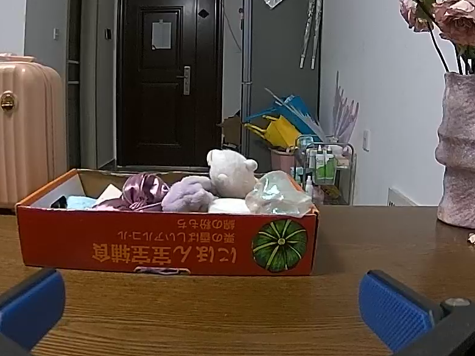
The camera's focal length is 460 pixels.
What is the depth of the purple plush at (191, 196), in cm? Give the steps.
Real size ≈ 5.5 cm
Edge pixels: (165, 196), (213, 196)
Size in pixels = 213 - 165 = 48 px
Depth = focal length · real size / size in pixels = 460 · 5.5 / 48 = 52.7 cm
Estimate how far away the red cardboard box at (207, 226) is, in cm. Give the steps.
Real size ≈ 32.5 cm
Edge pixels: (16, 215), (315, 233)
Size in pixels = √((315 - 16)² + (233 - 215)²) = 300 px
Depth = focal length · real size / size in pixels = 460 · 32.5 / 300 = 49.8 cm
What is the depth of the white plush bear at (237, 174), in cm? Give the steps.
Real size ≈ 5.4 cm
Edge pixels: (209, 174), (254, 174)
Size in pixels = 254 - 209 = 45 px
Depth = focal length · real size / size in pixels = 460 · 5.4 / 45 = 55.2 cm
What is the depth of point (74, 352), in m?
0.323
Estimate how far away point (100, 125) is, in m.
4.543
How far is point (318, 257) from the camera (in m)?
0.536
